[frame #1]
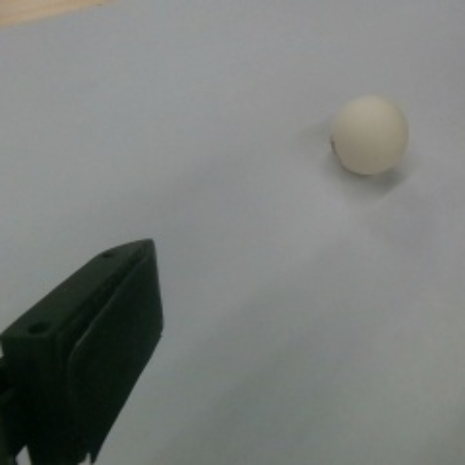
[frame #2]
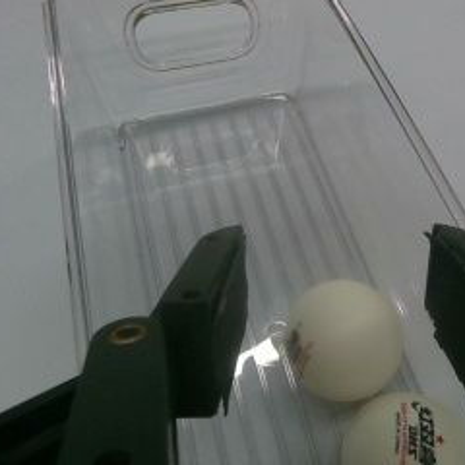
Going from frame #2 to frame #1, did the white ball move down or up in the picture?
Up.
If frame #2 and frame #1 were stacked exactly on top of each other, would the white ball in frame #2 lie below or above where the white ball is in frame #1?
Below.
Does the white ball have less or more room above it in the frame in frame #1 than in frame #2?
Less.
